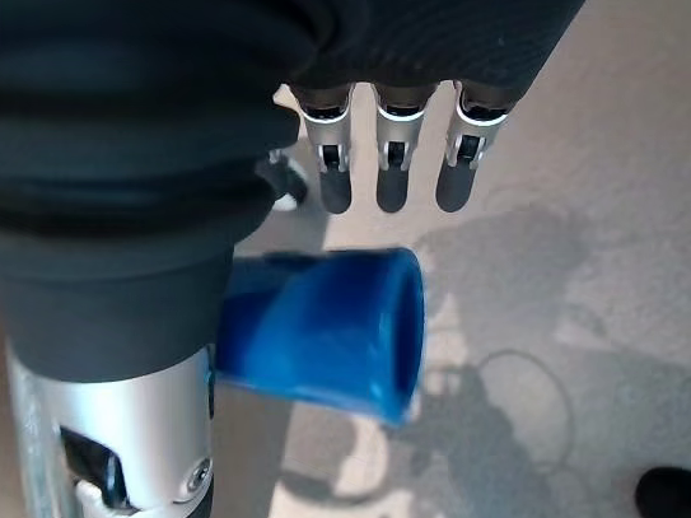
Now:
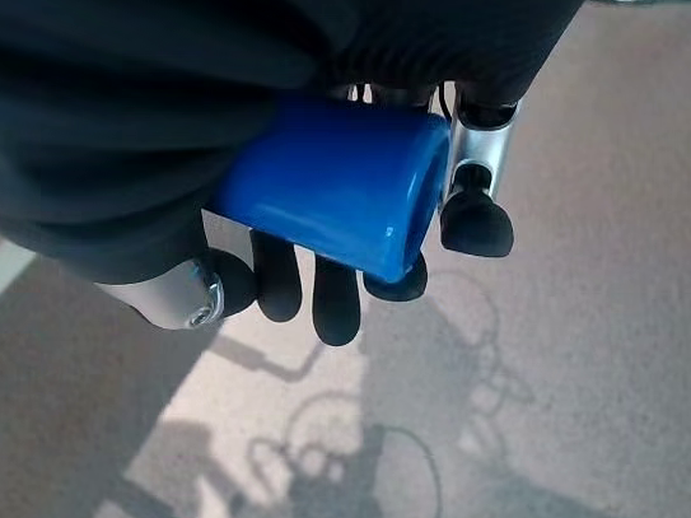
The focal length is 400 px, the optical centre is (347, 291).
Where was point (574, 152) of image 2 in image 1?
[573, 53]
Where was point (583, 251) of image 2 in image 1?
[607, 153]
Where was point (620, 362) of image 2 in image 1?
[669, 247]
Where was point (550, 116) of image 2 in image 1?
hidden
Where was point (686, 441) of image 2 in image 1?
out of view
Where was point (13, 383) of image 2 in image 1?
hidden
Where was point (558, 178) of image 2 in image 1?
[563, 88]
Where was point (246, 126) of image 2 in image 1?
on the gripper
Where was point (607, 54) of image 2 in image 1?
out of view
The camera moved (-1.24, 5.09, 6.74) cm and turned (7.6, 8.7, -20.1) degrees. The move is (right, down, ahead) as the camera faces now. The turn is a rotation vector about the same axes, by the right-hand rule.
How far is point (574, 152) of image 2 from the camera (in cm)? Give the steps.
In image 1: (573, 53)
Lens distortion: small
Without the rotation = (573, 53) rotated by (-7.6, -8.7, 20.1) degrees = (540, 203)
Shift in y = 203 - 152 = 51 px
Pixels from centre = 203 - 291 = -88 px
Depth = (focal length · move down - pixels from centre · move ahead) / shift = (400 · 5.09 - (-88) · 6.74) / 51 = (2036 - (-593.12)) / 51 = 2629.12 / 51 = 51.6 cm
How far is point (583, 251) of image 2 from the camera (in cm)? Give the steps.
In image 1: (607, 153)
Lens distortion: small
Without the rotation = (607, 153) rotated by (-7.6, -8.7, 20.1) degrees = (543, 295)
Shift in y = 295 - 251 = 44 px
Pixels from centre = 295 - 291 = 4 px
Depth = (focal length · move down - pixels from centre · move ahead) / shift = (400 · 5.09 - 4 · 6.74) / 44 = (2036 - 26.96) / 44 = 2009.04 / 44 = 45.7 cm
